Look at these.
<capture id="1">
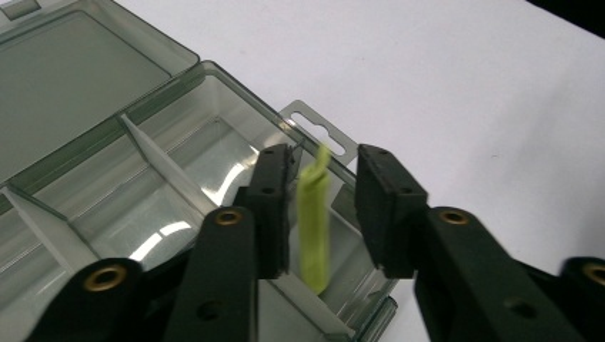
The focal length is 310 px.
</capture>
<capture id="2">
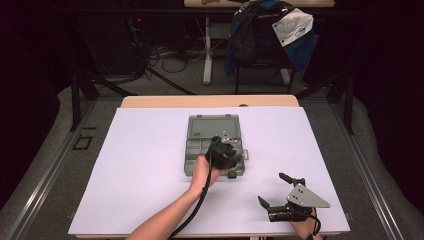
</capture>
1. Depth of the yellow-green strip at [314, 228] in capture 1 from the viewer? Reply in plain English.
Approximately 4.6 inches.
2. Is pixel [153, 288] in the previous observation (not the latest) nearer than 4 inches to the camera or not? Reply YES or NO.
YES
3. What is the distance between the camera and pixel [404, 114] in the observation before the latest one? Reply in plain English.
I'd estimate 8.0 inches.
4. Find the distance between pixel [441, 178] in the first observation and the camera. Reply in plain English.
Estimated at 7.3 inches.
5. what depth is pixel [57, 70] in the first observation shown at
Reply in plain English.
It's roughly 7.1 inches from the lens.
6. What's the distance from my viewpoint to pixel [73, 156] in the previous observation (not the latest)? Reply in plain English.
5.0 inches from the camera.
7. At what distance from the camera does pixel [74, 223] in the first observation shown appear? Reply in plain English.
Close to 5.7 inches.
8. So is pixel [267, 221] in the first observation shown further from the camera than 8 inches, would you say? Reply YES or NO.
NO
